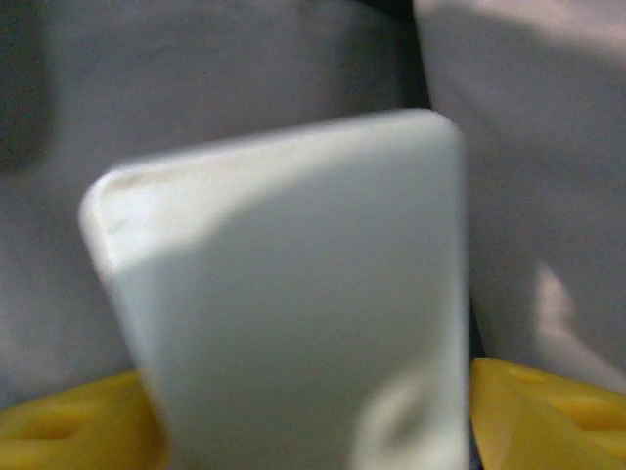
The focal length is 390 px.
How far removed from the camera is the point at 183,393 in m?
0.075

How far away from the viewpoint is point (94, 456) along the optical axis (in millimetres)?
61

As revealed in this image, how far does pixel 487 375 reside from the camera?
0.270 ft

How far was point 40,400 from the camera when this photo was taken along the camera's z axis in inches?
2.85

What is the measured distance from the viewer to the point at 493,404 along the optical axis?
0.080 metres

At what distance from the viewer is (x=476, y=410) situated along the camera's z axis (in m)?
0.088

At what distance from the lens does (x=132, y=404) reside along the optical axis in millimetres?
73

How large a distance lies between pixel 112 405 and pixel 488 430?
76mm

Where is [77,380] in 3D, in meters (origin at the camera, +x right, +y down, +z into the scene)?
(-0.095, 0.057, 0.155)

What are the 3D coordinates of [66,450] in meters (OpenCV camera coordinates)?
(-0.037, 0.032, 0.057)

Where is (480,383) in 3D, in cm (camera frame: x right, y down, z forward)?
(3.8, 3.2, 8.6)

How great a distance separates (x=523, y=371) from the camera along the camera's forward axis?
81mm

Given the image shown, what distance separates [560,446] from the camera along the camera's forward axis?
5.8cm
